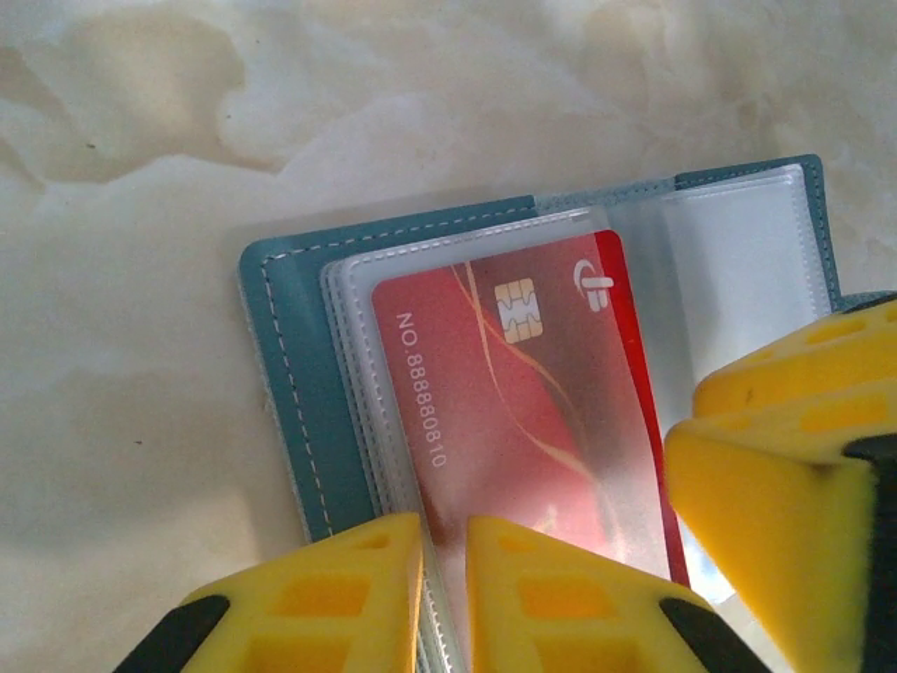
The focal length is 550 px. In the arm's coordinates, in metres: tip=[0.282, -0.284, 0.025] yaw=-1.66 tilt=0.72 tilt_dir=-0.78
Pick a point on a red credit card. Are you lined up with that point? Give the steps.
Red credit card: at (519, 407)
Spot straight below the gripper: (440, 540)
Gap right in the image ≈ 0.015 m
Gap up in the image ≈ 0.022 m
Image right, in the arm's axes = (cos(yaw), sin(yaw)) = (cos(-1.66), sin(-1.66)) = (-0.089, -0.996)
Image up, in the arm's axes = (-sin(yaw), cos(yaw)) = (0.996, -0.089)
Move = gap right * image right + gap up * image up = 0.015 * (-0.089, -0.996) + 0.022 * (0.996, -0.089) = (0.021, -0.017) m
Goal = tip + move = (0.282, -0.284) + (0.021, -0.017) = (0.303, -0.301) m
Distance to move = sqrt(0.021^2 + (-0.017)^2) = 0.027 m
Lined up (within 0.02 m)? 0.027 >= 0.02, so no
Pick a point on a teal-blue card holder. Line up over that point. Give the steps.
Teal-blue card holder: at (289, 379)
Spot straight below the gripper: (440, 540)
Gap right in the image ≈ -0.024 m
Gap up in the image ≈ 0.027 m
Image right, in the arm's axes = (cos(yaw), sin(yaw)) = (cos(-1.66), sin(-1.66)) = (-0.089, -0.996)
Image up, in the arm's axes = (-sin(yaw), cos(yaw)) = (0.996, -0.089)
Move = gap right * image right + gap up * image up = -0.024 * (-0.089, -0.996) + 0.027 * (0.996, -0.089) = (0.029, 0.022) m
Goal = tip + move = (0.282, -0.284) + (0.029, 0.022) = (0.311, -0.262) m
Distance to move = sqrt(0.029^2 + 0.022^2) = 0.036 m
Lined up before moving (within 0.02 m)? 0.036 >= 0.02, so no
